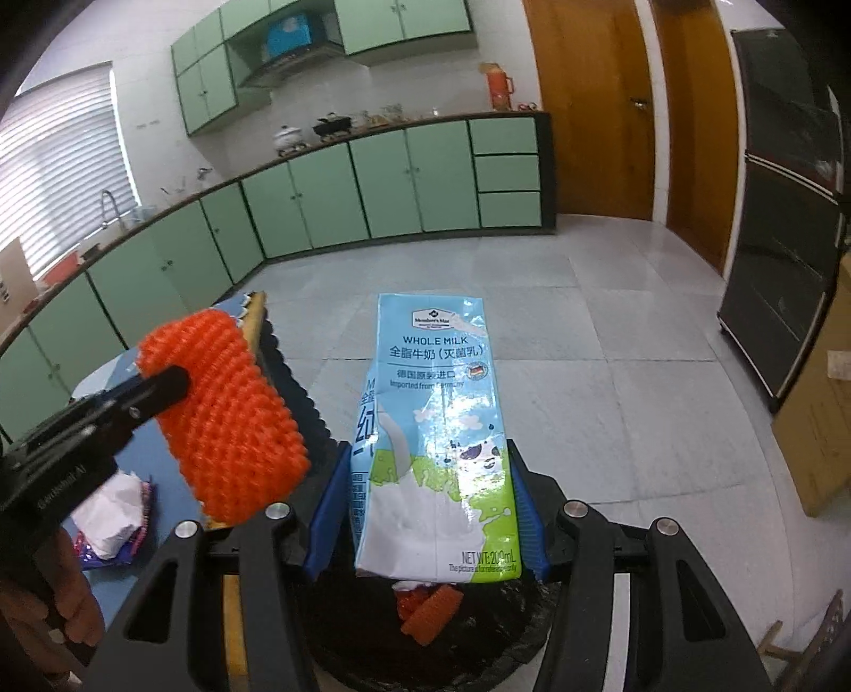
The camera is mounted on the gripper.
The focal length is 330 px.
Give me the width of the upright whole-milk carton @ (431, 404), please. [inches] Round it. 2 inches.
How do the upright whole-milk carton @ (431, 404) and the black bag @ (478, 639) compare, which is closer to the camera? The upright whole-milk carton.
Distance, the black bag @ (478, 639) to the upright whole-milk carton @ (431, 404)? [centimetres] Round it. 38 centimetres.
